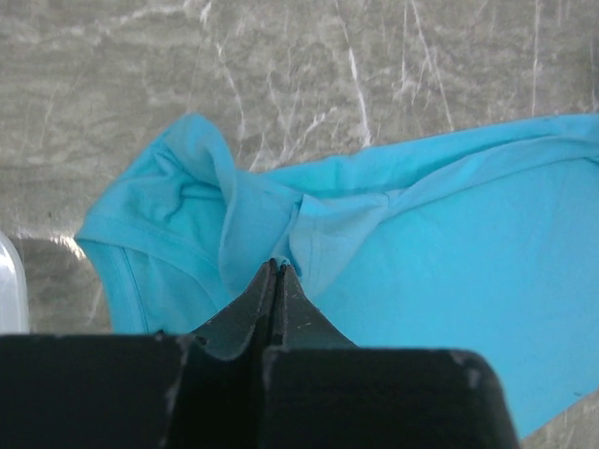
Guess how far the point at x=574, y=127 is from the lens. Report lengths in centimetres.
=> 48.1 centimetres.
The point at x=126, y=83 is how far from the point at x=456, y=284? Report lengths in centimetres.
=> 35.0 centimetres.
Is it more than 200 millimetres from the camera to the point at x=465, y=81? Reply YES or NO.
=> YES.
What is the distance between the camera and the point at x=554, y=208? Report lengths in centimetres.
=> 46.0 centimetres.
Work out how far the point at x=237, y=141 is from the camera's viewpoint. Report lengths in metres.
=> 0.315 metres.
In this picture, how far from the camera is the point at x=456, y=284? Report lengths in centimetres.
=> 38.5 centimetres.
